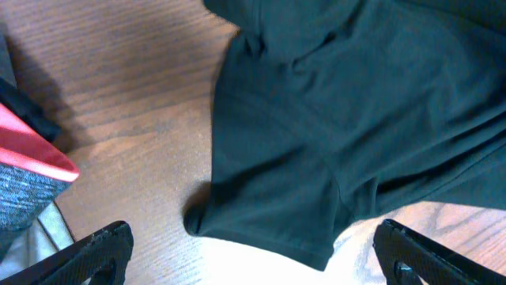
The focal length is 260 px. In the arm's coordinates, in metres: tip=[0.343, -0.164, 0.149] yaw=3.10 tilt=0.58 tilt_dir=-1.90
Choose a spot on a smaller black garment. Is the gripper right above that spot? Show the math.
Smaller black garment: at (14, 99)
Where the gripper would land: (222, 192)
Offset right in the image ≈ -0.150 m
Offset up in the image ≈ 0.069 m
Image right, in the arm's axes = (cos(yaw), sin(yaw)) = (cos(3.10), sin(3.10)) = (-0.999, 0.042)
Image up, in the arm's axes = (-sin(yaw), cos(yaw)) = (-0.042, -0.999)
Move = offset right × image right + offset up × image up = -0.150 × (-0.999, 0.042) + 0.069 × (-0.042, -0.999) = (0.147, -0.075) m
New position = tip + move = (0.343, -0.164) + (0.147, -0.075) = (0.490, -0.239) m
Length of the move = √(0.147² + (-0.075)²) = 0.165 m
Lined up (within 0.02 m)? 0.165 ≥ 0.02, so no
